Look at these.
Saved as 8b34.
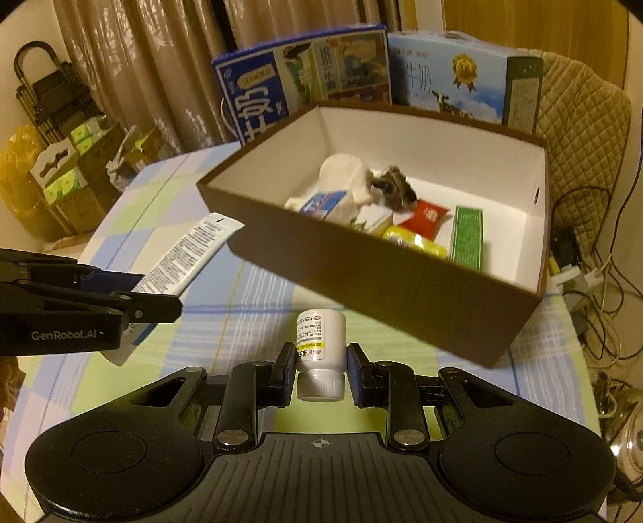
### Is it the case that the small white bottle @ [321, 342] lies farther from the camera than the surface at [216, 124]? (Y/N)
N

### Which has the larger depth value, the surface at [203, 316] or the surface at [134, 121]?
surface at [134, 121]

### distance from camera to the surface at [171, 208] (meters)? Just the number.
0.509

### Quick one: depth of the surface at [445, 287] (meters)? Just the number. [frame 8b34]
0.195

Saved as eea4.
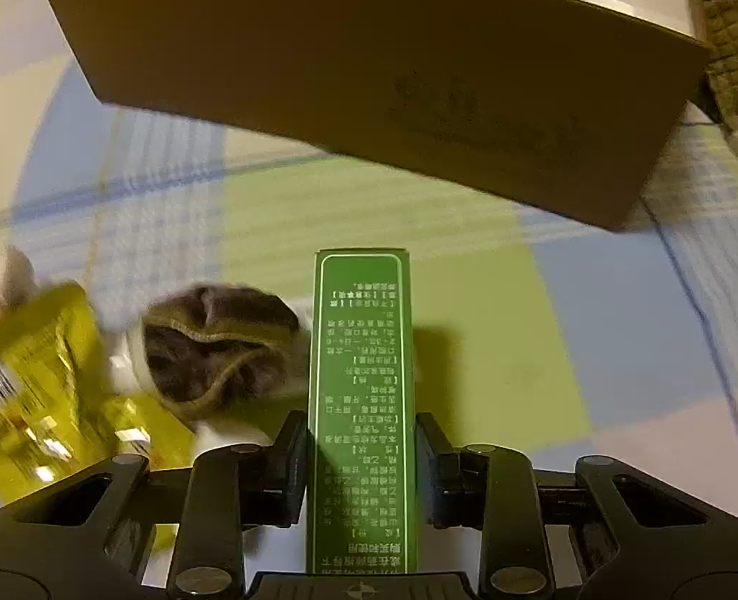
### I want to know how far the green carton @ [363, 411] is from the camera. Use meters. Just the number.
0.123

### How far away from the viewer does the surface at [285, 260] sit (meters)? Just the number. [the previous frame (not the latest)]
0.313

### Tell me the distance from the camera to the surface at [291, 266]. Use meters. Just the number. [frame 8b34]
0.313

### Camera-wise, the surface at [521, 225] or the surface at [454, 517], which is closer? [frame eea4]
surface at [454, 517]

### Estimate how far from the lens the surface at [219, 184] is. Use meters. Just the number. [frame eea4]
0.279

